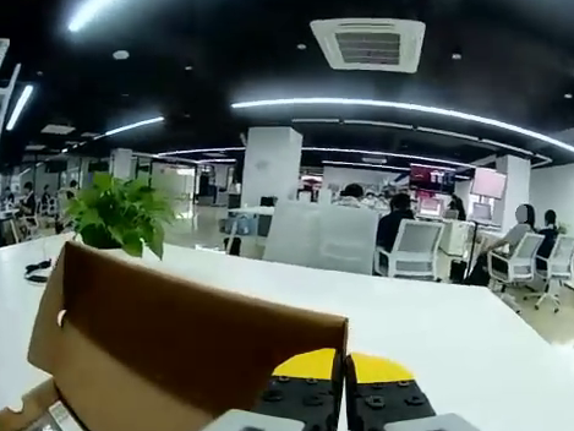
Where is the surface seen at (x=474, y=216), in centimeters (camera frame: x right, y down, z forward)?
(246.6, -3.7, 277.0)

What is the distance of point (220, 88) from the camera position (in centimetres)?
342.4

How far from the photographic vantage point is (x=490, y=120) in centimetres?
299.2

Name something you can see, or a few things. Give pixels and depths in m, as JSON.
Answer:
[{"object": "potted plant", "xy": [124, 213], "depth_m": 0.565}]

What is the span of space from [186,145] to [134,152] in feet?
5.273

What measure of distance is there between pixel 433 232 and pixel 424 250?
20.1 cm

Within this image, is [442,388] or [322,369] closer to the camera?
[322,369]

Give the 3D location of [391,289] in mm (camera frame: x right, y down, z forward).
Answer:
(333, 240, 759)

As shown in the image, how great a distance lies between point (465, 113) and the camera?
3057 mm

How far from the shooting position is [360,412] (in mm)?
59

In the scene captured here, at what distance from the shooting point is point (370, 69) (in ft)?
7.772

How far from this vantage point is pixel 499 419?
0.590 feet

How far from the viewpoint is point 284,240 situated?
107.8 cm

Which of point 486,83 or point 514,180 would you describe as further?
point 514,180

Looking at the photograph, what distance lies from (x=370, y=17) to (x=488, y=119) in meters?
2.939

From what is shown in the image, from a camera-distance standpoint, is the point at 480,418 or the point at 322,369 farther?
the point at 480,418

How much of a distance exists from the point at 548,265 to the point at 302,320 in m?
3.418

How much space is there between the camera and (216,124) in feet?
15.807
